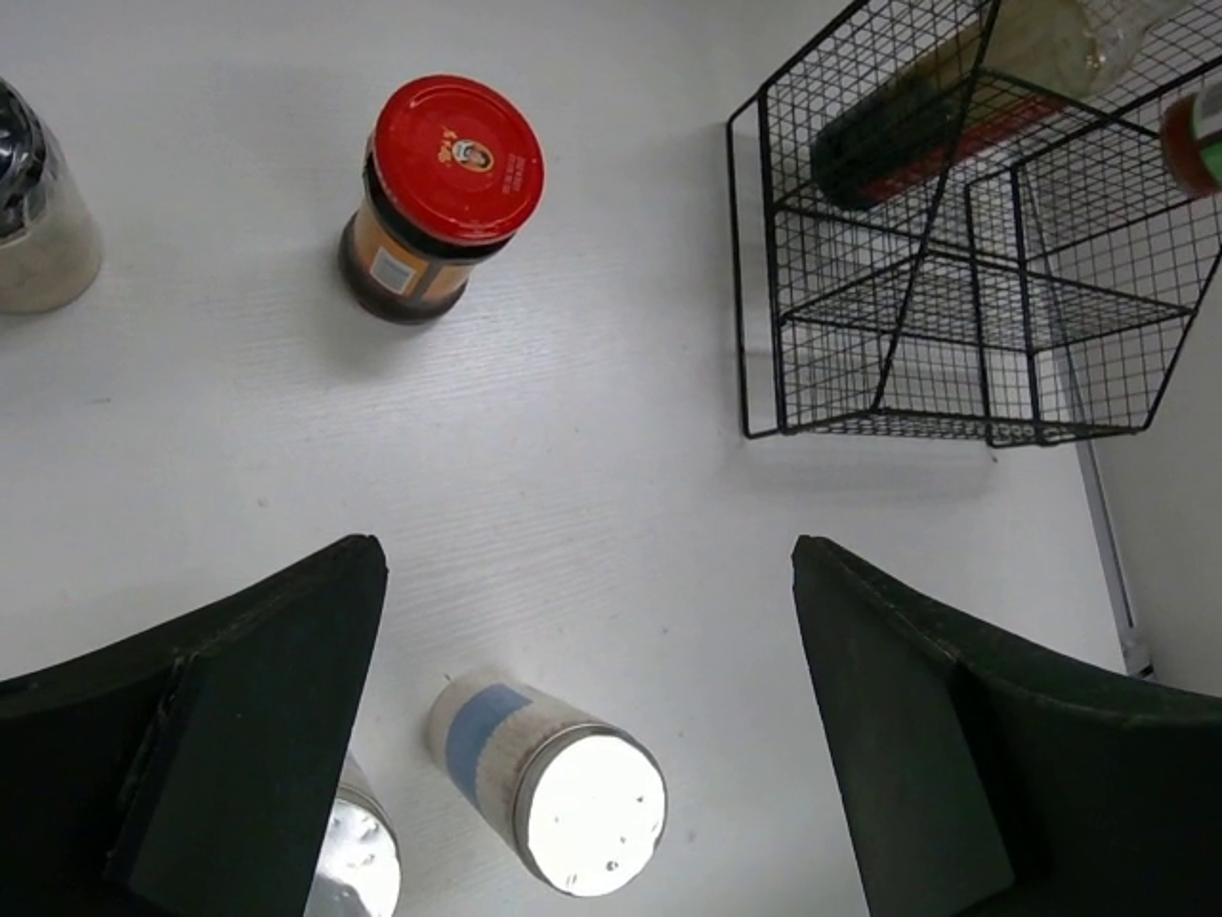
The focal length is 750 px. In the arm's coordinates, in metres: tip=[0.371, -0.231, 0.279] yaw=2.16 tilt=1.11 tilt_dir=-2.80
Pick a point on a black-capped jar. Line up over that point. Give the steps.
Black-capped jar: pixel (29, 201)
Where the gripper would land: (378, 578)
Error right in the image ~ -0.137 m
Error up in the image ~ 0.125 m
Image right, in the arm's axes = (cos(yaw), sin(yaw)) = (cos(2.16), sin(2.16)) = (-0.556, 0.831)
Image up, in the arm's axes = (-sin(yaw), cos(yaw)) = (-0.831, -0.556)
Move = error right * image right + error up * image up = -0.137 * (-0.556, 0.831) + 0.125 * (-0.831, -0.556) = (-0.028, -0.183) m
Target = tip + move = (0.371, -0.231) + (-0.028, -0.183) = (0.343, -0.414) m
Distance to move = sqrt((-0.028)**2 + (-0.183)**2) = 0.185 m
Lined up to begin with (within 0.02 m)? 0.185 >= 0.02, so no
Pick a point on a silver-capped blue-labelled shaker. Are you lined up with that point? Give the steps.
Silver-capped blue-labelled shaker: pixel (556, 788)
Where the gripper would land: (378, 578)
Error right in the image ~ 0.042 m
Error up in the image ~ -0.076 m
Image right, in the arm's axes = (cos(yaw), sin(yaw)) = (cos(2.16), sin(2.16)) = (-0.556, 0.831)
Image up, in the arm's axes = (-sin(yaw), cos(yaw)) = (-0.831, -0.556)
Move = error right * image right + error up * image up = 0.042 * (-0.556, 0.831) + (-0.076) * (-0.831, -0.556) = (0.040, 0.077) m
Target = tip + move = (0.371, -0.231) + (0.040, 0.077) = (0.411, -0.154) m
Distance to move = sqrt(0.040**2 + 0.077**2) = 0.087 m
Lined up (within 0.02 m)? 0.087 >= 0.02, so no
